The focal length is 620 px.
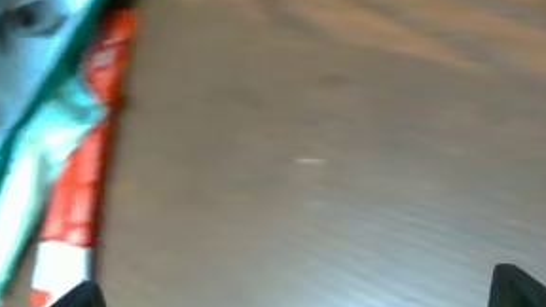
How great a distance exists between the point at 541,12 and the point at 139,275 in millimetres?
210

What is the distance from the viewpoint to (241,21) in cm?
28.2

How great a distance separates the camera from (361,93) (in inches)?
9.85

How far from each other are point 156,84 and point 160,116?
0.017m

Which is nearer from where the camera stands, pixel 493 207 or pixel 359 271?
pixel 493 207

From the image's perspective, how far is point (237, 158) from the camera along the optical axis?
0.909 ft

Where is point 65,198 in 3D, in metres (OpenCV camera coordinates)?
(-0.103, 0.022, 0.311)

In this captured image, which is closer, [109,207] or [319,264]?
[319,264]

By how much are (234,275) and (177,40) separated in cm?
11.5

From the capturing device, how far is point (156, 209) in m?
0.297

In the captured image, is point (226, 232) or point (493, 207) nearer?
point (493, 207)

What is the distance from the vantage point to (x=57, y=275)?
31.2 centimetres

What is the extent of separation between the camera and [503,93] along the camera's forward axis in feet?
0.730

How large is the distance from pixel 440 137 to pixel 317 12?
0.077 meters

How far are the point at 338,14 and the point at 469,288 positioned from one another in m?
0.121

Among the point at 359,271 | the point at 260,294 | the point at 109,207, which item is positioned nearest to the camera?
the point at 359,271

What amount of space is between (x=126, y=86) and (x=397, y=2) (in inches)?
5.72

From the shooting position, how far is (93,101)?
12.03 inches

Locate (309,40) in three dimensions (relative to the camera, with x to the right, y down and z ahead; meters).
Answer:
(0.016, -0.049, 0.264)

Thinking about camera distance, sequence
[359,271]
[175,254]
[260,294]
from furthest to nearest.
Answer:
[175,254] > [260,294] > [359,271]

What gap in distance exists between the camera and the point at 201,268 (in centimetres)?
28.1

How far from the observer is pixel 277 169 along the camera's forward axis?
267mm

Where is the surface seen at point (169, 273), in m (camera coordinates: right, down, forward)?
(-0.047, 0.055, 0.290)
